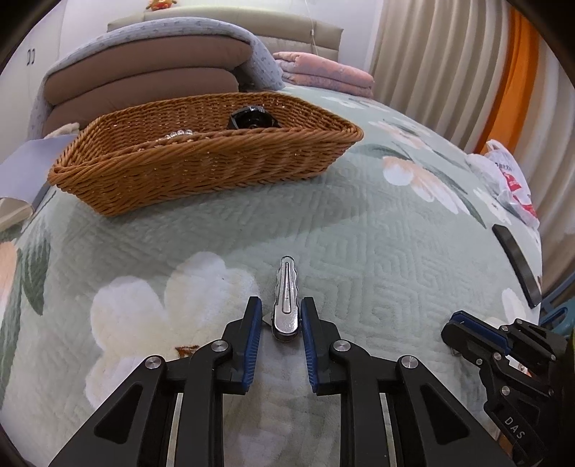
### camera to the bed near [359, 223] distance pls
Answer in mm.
It's 189 mm away.

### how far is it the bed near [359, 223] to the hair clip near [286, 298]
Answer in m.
Roughly 0.107 m.

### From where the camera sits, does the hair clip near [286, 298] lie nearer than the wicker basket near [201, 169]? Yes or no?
yes

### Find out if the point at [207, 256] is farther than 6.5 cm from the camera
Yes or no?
yes

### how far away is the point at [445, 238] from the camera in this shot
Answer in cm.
I'd estimate 20.0 cm.

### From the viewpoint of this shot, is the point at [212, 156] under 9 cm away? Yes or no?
no

